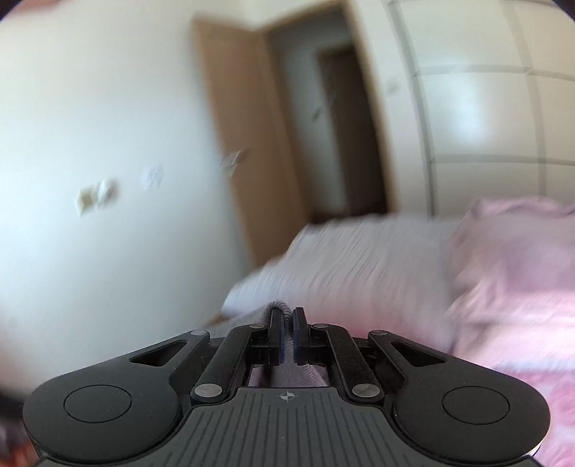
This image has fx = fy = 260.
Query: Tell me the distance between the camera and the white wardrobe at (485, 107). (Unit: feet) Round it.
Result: 4 ft
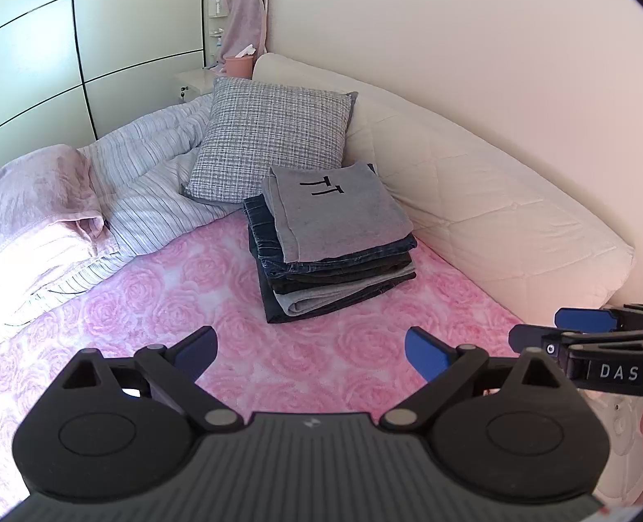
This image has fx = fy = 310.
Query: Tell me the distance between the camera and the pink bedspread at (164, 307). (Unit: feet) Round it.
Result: 2 ft
